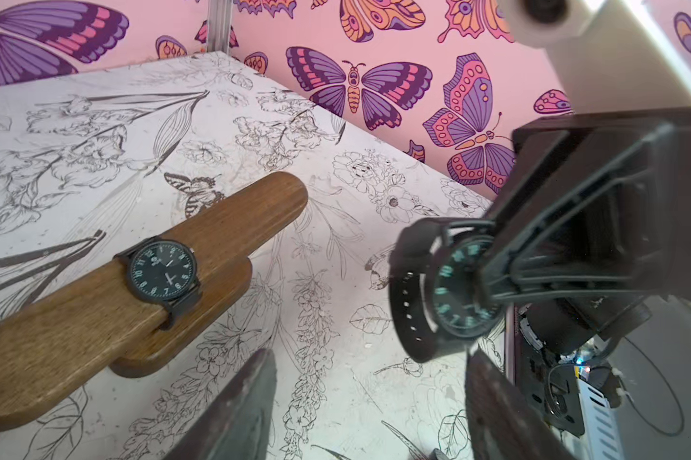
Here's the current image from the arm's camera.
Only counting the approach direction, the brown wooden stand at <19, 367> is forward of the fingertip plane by 4.4 centimetres.
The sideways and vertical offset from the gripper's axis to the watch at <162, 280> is 14.0 centimetres left and 6.2 centimetres down.
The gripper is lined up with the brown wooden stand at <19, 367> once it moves 17.8 centimetres left and 6.3 centimetres down.
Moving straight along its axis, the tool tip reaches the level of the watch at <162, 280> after 10.3 centimetres.
